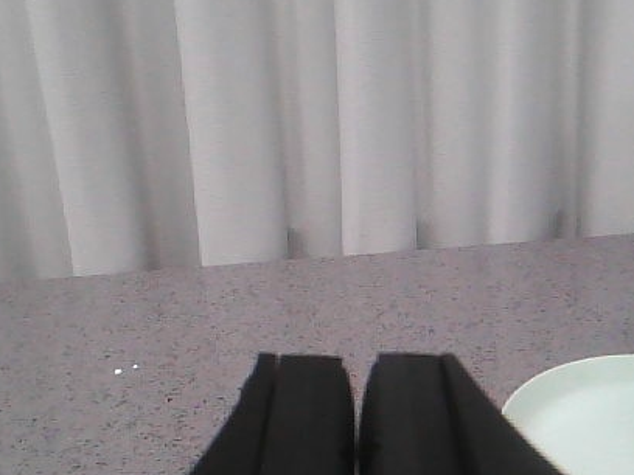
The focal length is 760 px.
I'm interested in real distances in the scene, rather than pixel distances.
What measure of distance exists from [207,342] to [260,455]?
1.595ft

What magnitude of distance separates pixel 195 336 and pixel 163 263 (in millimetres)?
193

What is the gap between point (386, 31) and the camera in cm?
65.0

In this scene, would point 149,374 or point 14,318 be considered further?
point 14,318

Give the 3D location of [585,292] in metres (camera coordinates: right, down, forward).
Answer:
(0.212, 0.044, 0.593)

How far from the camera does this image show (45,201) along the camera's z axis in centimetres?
74.1

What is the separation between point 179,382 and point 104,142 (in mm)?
267

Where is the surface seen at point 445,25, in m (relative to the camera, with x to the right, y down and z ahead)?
(0.114, -0.189, 0.673)

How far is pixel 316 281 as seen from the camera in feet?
2.150

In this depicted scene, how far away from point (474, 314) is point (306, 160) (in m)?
0.239

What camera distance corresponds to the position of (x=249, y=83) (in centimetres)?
66.7

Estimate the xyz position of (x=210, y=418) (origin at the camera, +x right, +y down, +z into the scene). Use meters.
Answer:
(-0.064, 0.110, 0.470)

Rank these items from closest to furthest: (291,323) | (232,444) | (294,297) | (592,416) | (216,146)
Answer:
1. (232,444)
2. (592,416)
3. (291,323)
4. (294,297)
5. (216,146)

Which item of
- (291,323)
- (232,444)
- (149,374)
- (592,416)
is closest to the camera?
(232,444)

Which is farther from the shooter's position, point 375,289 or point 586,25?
point 586,25

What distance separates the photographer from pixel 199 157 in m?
0.672

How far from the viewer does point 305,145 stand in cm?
71.9

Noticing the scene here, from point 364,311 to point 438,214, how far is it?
18.7 centimetres

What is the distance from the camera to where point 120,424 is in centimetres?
47.4

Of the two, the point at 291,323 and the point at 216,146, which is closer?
the point at 291,323

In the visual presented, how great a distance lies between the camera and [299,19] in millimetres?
674

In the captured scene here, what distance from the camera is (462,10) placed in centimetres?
66.3

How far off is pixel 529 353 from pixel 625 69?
306mm
